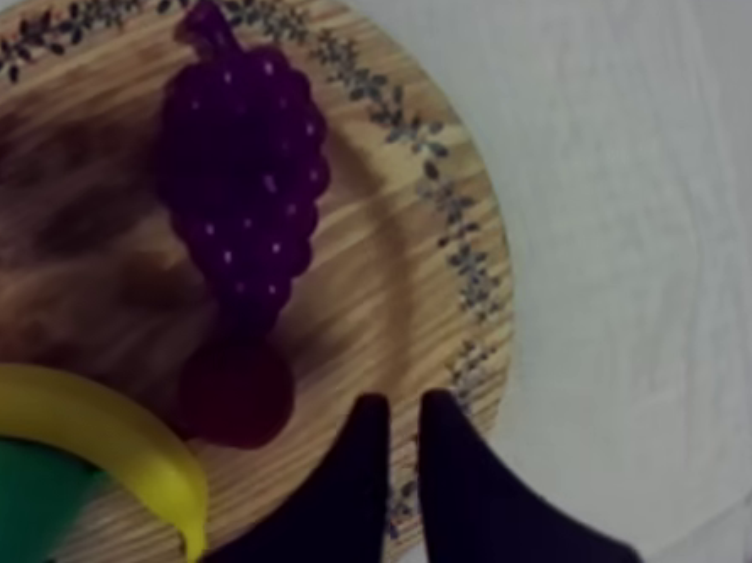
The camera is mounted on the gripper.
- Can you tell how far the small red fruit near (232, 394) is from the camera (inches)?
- 11.2 in
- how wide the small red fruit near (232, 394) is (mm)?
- 55 mm
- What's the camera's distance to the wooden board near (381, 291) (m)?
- 0.304 m
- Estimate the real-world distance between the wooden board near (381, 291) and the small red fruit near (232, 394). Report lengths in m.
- 0.083 m
